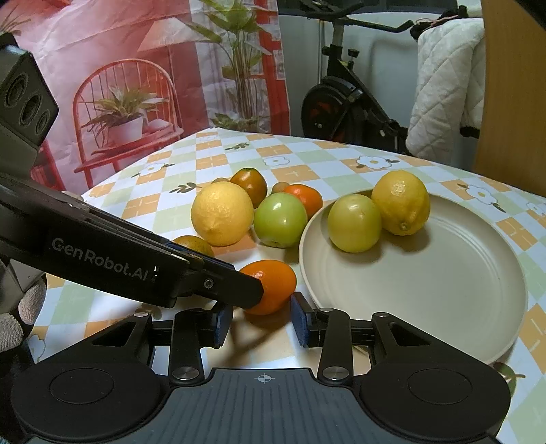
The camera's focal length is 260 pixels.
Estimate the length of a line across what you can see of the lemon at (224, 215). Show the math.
Actual size ≈ 5.3 cm
Endpoints: (199, 193), (245, 233)
Size in the image = √((245 - 199)² + (233 - 193)²) = 61 px
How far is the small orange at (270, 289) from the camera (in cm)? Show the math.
Actual size ≈ 3.4 cm
Endpoints: (266, 259), (273, 312)
Size in the image = √((273 - 266)² + (312 - 259)²) = 53 px
Distance from the camera = focal length · actual size / size in the image = 260 · 3.4 / 53 = 16.7 cm
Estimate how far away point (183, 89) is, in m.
0.82
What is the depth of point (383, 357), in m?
0.06
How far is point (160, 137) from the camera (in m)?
0.89
